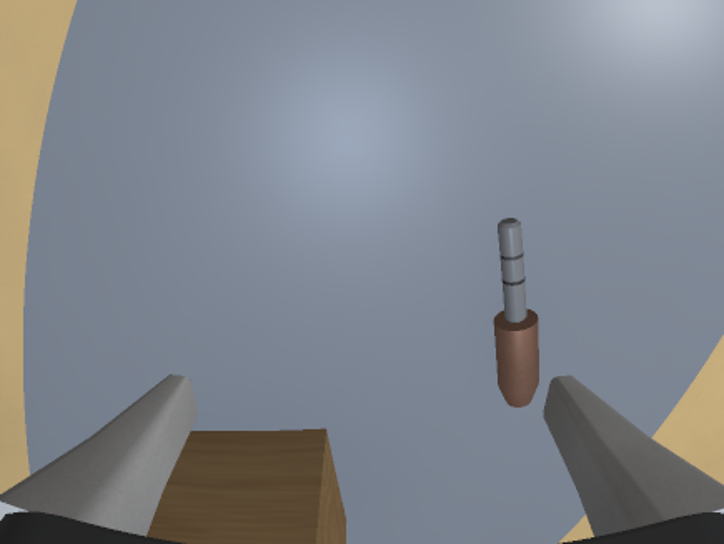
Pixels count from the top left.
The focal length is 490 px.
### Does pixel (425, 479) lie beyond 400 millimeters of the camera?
no

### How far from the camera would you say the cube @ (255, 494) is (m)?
around 0.134 meters

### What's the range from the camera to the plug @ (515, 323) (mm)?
around 133 millimeters

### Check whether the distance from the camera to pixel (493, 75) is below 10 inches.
yes

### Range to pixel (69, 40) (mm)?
around 109 millimeters

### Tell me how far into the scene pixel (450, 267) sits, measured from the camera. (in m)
around 0.136 meters

